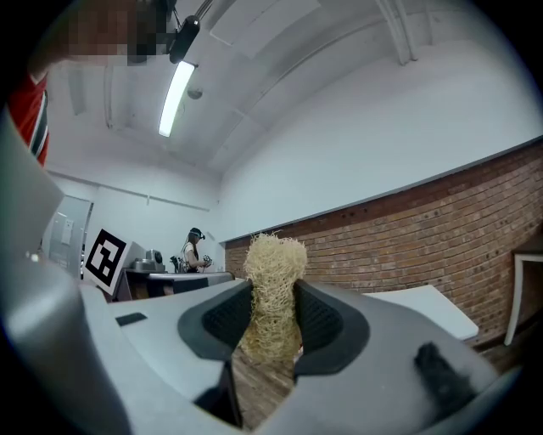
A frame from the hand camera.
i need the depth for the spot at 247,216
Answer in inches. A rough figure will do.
Approx. 75 inches.

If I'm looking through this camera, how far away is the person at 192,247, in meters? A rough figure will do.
Approx. 1.78 meters.

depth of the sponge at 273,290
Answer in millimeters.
Approx. 96 millimeters.

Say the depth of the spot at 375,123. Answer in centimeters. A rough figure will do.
Approx. 82 centimeters.

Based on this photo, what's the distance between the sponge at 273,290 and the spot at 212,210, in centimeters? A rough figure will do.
Approx. 295 centimeters.

